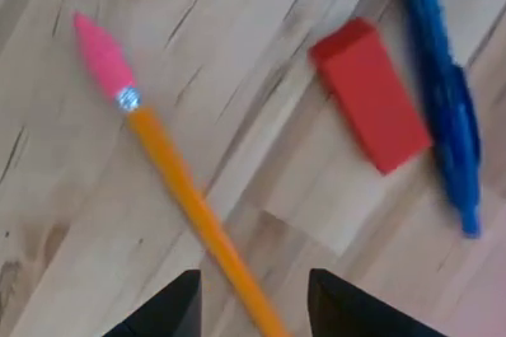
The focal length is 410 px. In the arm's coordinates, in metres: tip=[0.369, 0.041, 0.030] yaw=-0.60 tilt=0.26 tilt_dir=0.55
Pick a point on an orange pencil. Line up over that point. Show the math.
Orange pencil: pixel (188, 201)
Spot straight below the gripper: (241, 256)
Gap right in the picture ≈ -0.018 m
Gap up in the picture ≈ 0.019 m
Picture right, in the arm's axes = (cos(yaw), sin(yaw)) = (cos(-0.60), sin(-0.60)) = (0.825, -0.565)
Picture up, in the arm's axes = (-sin(yaw), cos(yaw)) = (0.565, 0.825)
Move = gap right * picture right + gap up * picture up = -0.018 * (0.825, -0.565) + 0.019 * (0.565, 0.825) = (-0.004, 0.026) m
New position = tip + move = (0.369, 0.041) + (-0.004, 0.026) = (0.365, 0.067) m
Distance to move = sqrt((-0.004)^2 + 0.026^2) = 0.026 m
Lined up already (within 0.02 m)? 0.026 >= 0.02, so no
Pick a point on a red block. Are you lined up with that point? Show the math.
Red block: pixel (373, 94)
Spot straight below the gripper: (241, 256)
Gap right in the picture ≈ 0.043 m
Gap up in the picture ≈ 0.055 m
Picture right, in the arm's axes = (cos(yaw), sin(yaw)) = (cos(-0.60), sin(-0.60)) = (0.825, -0.565)
Picture up, in the arm's axes = (-sin(yaw), cos(yaw)) = (0.565, 0.825)
Move = gap right * picture right + gap up * picture up = 0.043 * (0.825, -0.565) + 0.055 * (0.565, 0.825) = (0.067, 0.021) m
New position = tip + move = (0.369, 0.041) + (0.067, 0.021) = (0.436, 0.062) m
Distance to move = sqrt(0.067^2 + 0.021^2) = 0.070 m
Lined up (within 0.02 m)? 0.070 >= 0.02, so no
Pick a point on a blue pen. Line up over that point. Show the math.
Blue pen: pixel (444, 101)
Spot straight below the gripper: (241, 256)
Gap right in the picture ≈ 0.069 m
Gap up in the picture ≈ 0.053 m
Picture right, in the arm's axes = (cos(yaw), sin(yaw)) = (cos(-0.60), sin(-0.60)) = (0.825, -0.565)
Picture up, in the arm's axes = (-sin(yaw), cos(yaw)) = (0.565, 0.825)
Move = gap right * picture right + gap up * picture up = 0.069 * (0.825, -0.565) + 0.053 * (0.565, 0.825) = (0.087, 0.005) m
New position = tip + move = (0.369, 0.041) + (0.087, 0.005) = (0.456, 0.046) m
Distance to move = sqrt(0.087^2 + 0.005^2) = 0.087 m
Lined up already (within 0.02 m)? 0.087 >= 0.02, so no
